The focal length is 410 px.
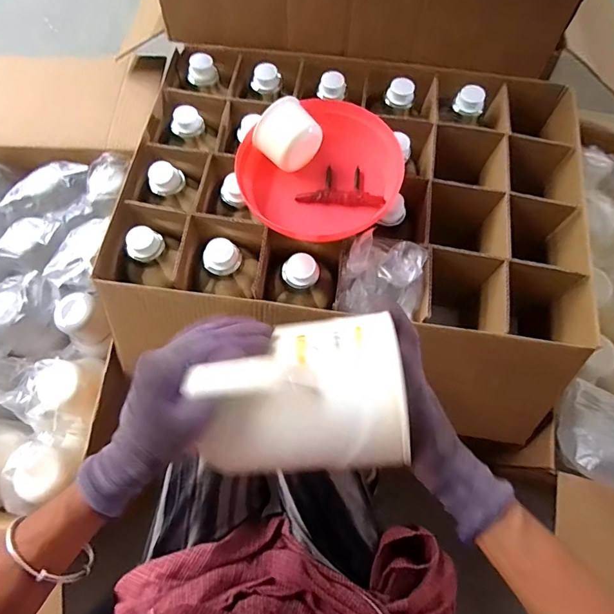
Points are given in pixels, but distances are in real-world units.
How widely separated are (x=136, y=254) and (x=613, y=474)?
74.9 cm

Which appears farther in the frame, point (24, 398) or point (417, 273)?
point (24, 398)

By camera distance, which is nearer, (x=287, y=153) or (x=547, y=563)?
(x=547, y=563)

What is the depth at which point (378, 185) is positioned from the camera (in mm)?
594

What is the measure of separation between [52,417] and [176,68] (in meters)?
0.624

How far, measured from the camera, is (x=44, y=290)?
73.1 cm

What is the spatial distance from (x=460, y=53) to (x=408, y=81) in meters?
0.101

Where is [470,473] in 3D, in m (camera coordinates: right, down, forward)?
(0.125, 0.127, 0.313)

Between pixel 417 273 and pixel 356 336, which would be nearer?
pixel 356 336

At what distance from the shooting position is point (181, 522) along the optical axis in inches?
17.90

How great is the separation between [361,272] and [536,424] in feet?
1.200

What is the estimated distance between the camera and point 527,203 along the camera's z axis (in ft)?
2.267

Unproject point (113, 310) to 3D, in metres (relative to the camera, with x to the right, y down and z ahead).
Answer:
(-0.279, 0.005, 0.582)

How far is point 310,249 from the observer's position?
621mm

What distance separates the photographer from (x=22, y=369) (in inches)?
26.99

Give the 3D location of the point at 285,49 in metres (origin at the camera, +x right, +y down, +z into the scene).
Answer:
(-0.038, -0.460, 0.720)

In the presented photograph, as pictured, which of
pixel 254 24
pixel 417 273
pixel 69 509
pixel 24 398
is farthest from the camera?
pixel 254 24

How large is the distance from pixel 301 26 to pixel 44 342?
77.9 cm

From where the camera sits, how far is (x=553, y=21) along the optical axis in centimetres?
61.7

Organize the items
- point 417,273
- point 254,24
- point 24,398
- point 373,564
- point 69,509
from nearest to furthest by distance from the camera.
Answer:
point 69,509
point 373,564
point 417,273
point 24,398
point 254,24

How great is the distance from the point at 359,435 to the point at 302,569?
25.4cm

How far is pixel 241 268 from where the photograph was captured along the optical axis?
0.594 m

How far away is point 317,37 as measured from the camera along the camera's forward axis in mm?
698
